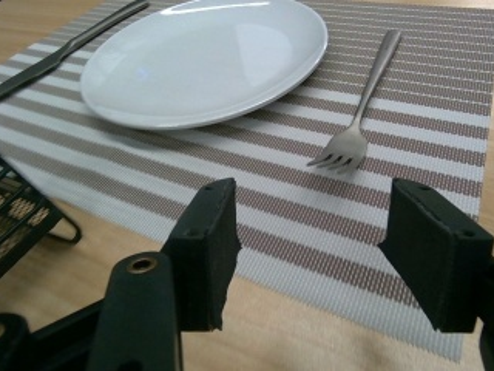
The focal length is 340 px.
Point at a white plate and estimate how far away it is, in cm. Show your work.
Position in the image: (212, 57)
Edge pixels: (84, 96), (324, 27)
Size in pixels = √((324 - 84)² + (96 - 27)²) = 250 px
Physical size ≈ 19.3 cm
Depth = focal length · physical size / size in pixels = 340 · 19.3 / 250 = 26.2 cm
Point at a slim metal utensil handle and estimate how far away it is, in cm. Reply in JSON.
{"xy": [391, 37], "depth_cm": 27.1}
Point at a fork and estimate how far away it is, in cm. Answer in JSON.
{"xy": [341, 156], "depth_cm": 19.9}
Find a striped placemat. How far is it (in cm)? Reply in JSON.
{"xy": [128, 173], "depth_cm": 21.4}
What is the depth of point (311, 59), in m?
0.243
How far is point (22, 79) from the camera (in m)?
0.303
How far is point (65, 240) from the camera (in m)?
0.184
